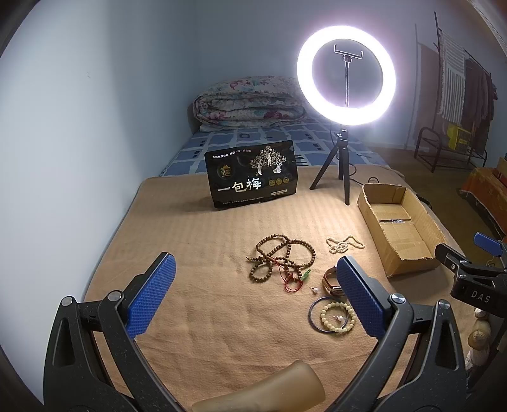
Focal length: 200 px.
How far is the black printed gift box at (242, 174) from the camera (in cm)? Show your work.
Physical size: about 23.2 cm
Edge pixels: (209, 180), (296, 166)
Size in the image = sqrt((296 - 209)^2 + (180 - 166)^2) = 88 px
Depth = focal length * physical size / size in the image = 200 * 23.2 / 88 = 52.7 cm
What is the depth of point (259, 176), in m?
0.502
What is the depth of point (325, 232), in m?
0.423
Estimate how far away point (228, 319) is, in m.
0.276
